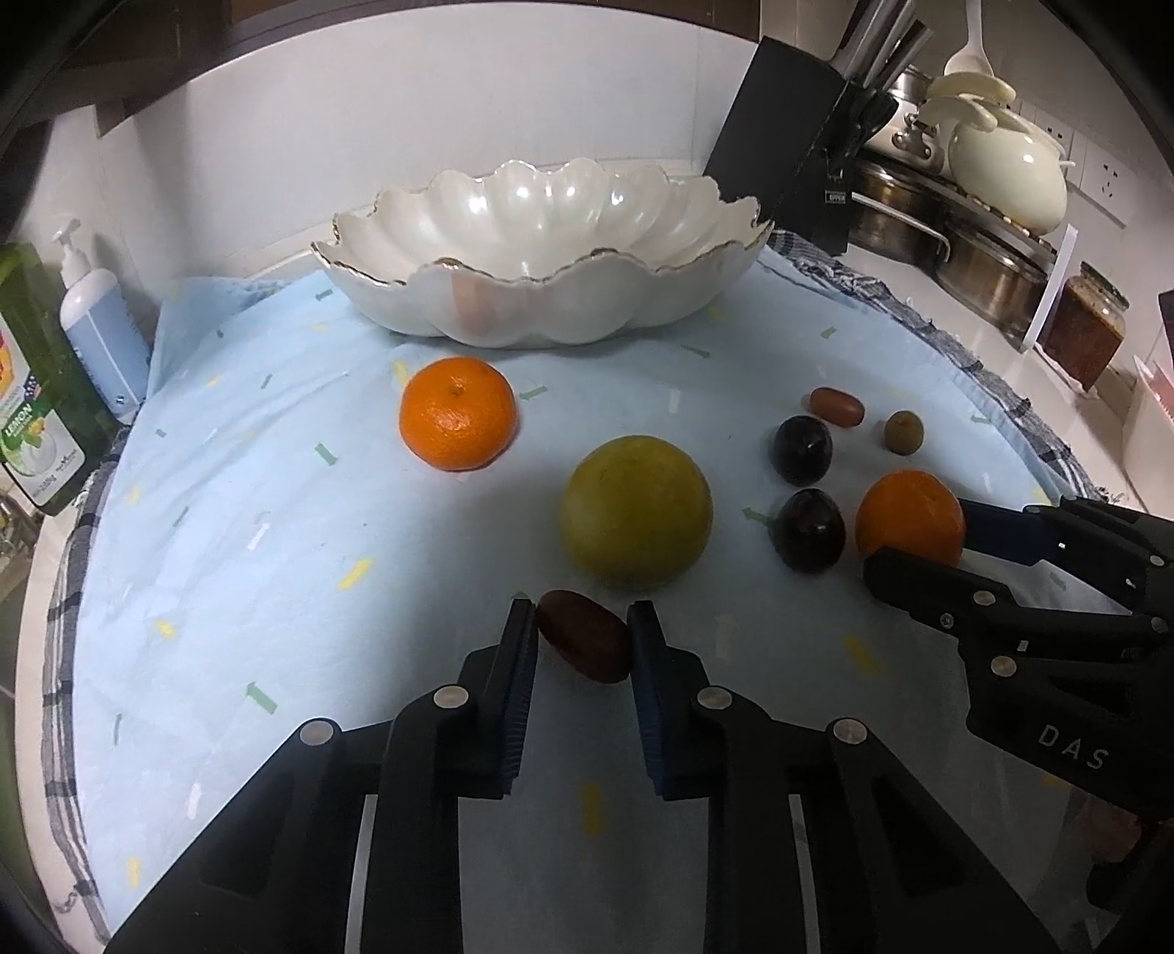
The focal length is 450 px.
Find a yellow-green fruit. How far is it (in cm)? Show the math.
Location: (637, 505)
Edges: (599, 578), (676, 447)
Size in the image = √((676 - 599)² + (578 - 447)²) = 152 px
Actual size ≈ 4.5 cm
Distance = focal length · actual size / size in the image = 450 · 4.5 / 152 = 13.3 cm
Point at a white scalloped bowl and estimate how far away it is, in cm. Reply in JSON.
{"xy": [519, 256], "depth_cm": 30.9}
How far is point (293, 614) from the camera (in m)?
0.134
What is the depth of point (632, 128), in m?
0.359
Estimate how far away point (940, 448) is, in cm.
18.4
